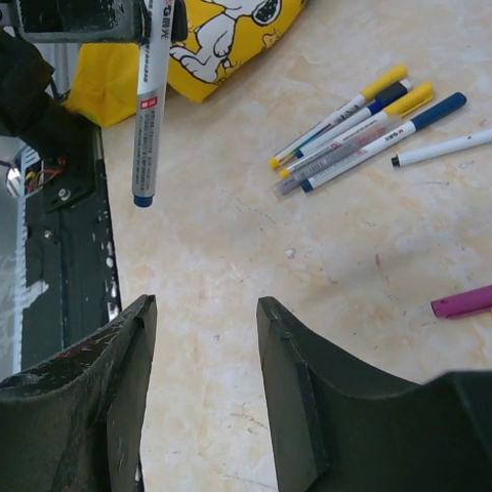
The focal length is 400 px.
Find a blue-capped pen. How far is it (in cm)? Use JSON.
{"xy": [456, 101], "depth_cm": 31.0}
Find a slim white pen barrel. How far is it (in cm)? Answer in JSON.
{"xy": [488, 135], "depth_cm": 28.8}
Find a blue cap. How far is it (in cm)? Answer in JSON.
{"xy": [390, 94], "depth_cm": 33.5}
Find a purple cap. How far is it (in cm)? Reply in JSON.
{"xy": [477, 301], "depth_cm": 24.9}
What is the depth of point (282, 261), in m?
0.328
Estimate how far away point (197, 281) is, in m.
0.355
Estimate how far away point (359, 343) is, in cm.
27.8
